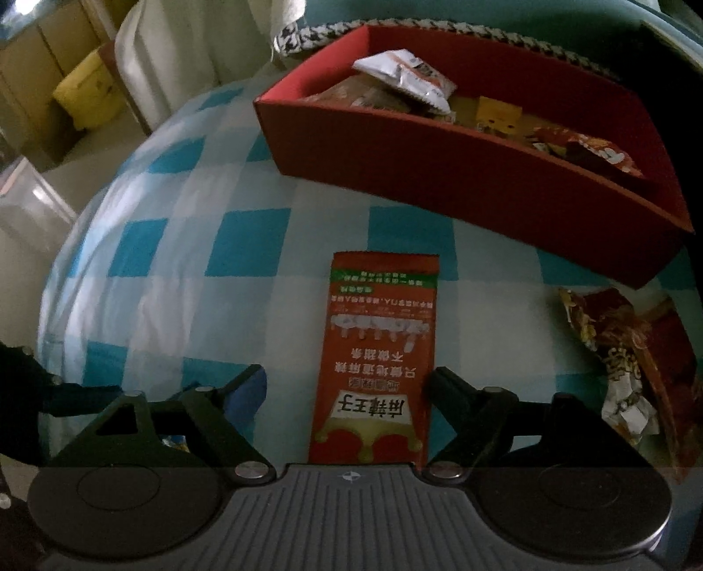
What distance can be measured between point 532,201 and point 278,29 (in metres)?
0.269

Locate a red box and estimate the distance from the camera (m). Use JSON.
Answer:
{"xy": [462, 175], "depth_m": 0.167}

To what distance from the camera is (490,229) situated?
194mm

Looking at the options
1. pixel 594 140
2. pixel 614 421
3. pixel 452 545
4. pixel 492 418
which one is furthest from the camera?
pixel 594 140

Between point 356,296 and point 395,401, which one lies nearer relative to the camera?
point 395,401

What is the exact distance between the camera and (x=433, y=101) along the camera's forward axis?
180 mm

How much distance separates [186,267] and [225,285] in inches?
1.55

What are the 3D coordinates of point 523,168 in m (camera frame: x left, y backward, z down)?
(-0.088, -0.142, -0.066)

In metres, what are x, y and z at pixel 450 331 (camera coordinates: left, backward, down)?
(-0.054, -0.172, 0.018)

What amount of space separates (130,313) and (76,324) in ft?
0.230

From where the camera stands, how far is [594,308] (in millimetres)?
156

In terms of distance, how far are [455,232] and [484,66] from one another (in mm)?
189

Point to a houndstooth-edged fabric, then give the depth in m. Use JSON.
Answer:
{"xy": [317, 31], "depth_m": 0.251}

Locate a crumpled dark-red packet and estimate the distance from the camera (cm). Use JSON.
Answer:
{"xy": [623, 356], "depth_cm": 12.9}

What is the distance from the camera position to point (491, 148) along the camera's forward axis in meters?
0.142

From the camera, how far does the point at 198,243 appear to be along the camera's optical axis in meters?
0.217

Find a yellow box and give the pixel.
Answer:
[88,94]

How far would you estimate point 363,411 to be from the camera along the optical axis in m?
0.141

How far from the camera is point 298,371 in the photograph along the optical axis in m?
0.171

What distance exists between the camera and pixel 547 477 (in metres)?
0.048

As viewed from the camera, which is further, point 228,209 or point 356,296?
point 228,209

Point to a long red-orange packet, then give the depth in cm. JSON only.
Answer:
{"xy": [377, 356], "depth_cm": 15.0}
